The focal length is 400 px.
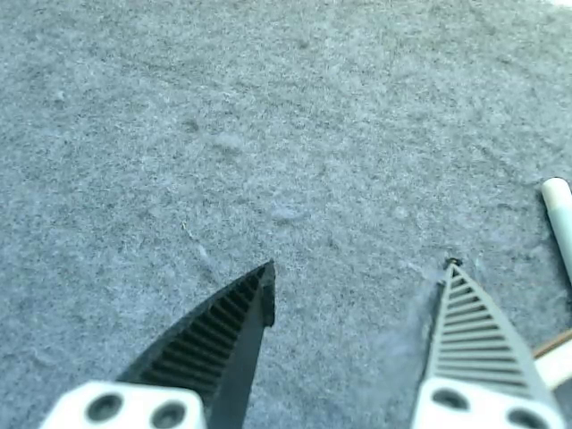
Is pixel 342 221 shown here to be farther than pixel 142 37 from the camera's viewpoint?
No

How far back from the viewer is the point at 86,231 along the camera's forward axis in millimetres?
183

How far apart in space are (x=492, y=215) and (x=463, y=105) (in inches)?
2.43

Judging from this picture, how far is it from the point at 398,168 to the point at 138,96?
137mm

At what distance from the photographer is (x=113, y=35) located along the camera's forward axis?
0.711 feet

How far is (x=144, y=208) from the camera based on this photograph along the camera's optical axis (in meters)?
0.19

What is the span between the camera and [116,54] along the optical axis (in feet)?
0.70

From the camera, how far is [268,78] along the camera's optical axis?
214 mm

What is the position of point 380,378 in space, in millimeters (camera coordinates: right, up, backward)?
(41, -70, -172)

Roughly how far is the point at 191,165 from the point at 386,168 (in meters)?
0.10

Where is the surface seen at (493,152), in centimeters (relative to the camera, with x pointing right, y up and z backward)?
(10.8, 3.1, -20.9)

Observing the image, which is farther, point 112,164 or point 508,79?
point 508,79

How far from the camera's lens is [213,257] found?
0.602 ft

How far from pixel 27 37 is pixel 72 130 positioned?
64mm

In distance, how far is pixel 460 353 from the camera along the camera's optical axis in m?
0.09

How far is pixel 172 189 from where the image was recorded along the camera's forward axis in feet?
0.63

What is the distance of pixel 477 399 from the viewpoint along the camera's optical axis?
7.2cm

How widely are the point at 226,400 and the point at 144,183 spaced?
12.9 centimetres

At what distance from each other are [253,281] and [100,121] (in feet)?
0.42

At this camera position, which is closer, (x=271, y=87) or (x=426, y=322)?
(x=426, y=322)

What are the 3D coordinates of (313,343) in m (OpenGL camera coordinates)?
(0.012, -0.056, -0.175)
